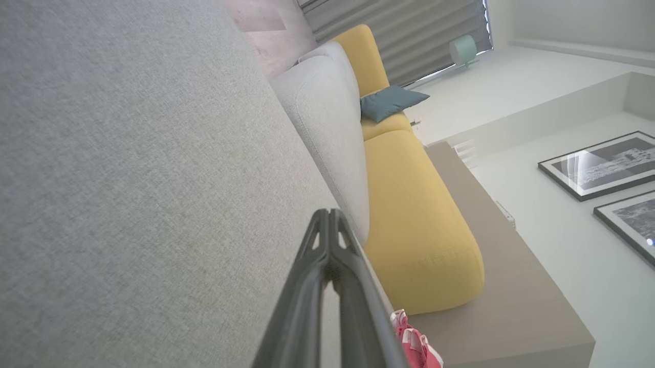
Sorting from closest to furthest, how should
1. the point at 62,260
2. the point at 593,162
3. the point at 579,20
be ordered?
the point at 62,260 → the point at 593,162 → the point at 579,20

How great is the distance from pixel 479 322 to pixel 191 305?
1.00 metres

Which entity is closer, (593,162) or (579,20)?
(593,162)

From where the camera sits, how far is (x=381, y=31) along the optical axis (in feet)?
10.51

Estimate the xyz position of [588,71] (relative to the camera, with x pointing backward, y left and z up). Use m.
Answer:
(-1.786, -1.987, 0.949)

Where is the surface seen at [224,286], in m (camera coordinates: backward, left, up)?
(-0.188, 0.078, -0.070)

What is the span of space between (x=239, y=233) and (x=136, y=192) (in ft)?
0.28

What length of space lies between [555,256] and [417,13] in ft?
10.56

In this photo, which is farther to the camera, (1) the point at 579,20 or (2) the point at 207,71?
(1) the point at 579,20

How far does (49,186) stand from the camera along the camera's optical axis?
11.5 centimetres

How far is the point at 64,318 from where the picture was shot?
0.11 metres

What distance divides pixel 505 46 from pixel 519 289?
3.59 m

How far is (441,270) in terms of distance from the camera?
0.80 meters

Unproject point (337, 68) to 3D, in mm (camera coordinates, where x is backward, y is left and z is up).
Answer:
(-1465, -59, 750)

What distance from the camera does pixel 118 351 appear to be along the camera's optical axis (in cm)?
12.3

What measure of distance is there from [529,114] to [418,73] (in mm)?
2016

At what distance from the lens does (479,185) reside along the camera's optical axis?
1.40 metres

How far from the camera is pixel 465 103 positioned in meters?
2.26

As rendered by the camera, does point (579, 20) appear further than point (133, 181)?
Yes

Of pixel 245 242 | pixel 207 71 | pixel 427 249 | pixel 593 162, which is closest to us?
pixel 245 242

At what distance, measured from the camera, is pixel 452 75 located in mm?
3070

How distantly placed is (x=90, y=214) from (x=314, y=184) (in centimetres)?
31.8

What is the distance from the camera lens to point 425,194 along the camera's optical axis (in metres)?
1.03
